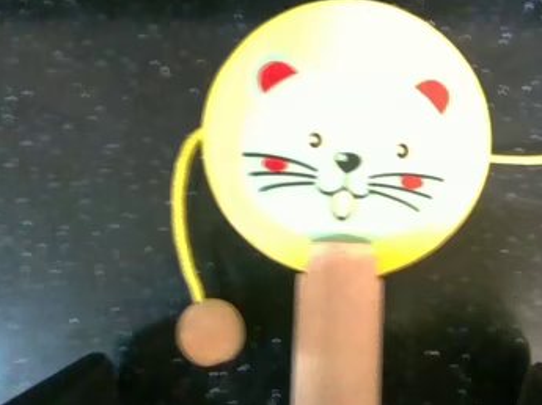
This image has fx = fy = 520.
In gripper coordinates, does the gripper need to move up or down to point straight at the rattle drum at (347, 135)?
Up.
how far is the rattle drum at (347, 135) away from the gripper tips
1.8 in.
